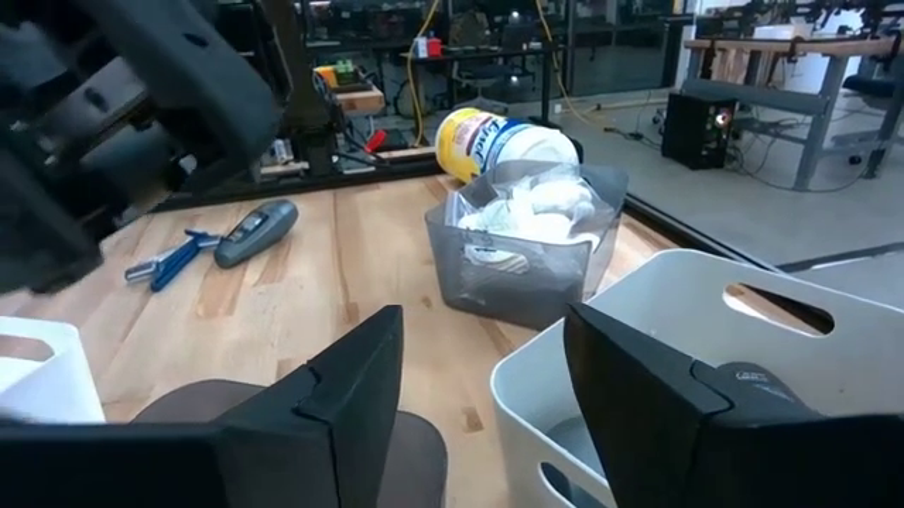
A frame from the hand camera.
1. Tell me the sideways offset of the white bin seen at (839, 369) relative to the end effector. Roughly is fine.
right by 21 cm
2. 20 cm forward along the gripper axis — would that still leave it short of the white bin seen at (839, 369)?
no
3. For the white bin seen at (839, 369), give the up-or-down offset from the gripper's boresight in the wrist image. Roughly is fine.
down by 10 cm
